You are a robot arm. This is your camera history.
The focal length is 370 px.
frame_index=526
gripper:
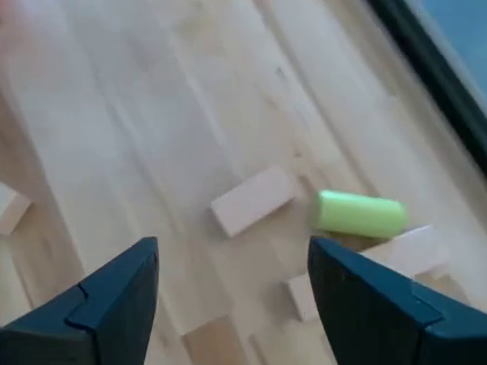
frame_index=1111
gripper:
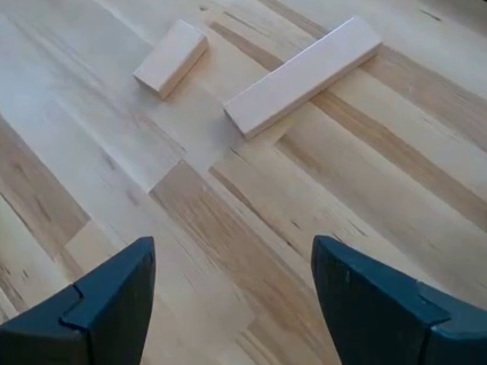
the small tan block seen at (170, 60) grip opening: 3cm
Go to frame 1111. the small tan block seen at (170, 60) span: 6cm
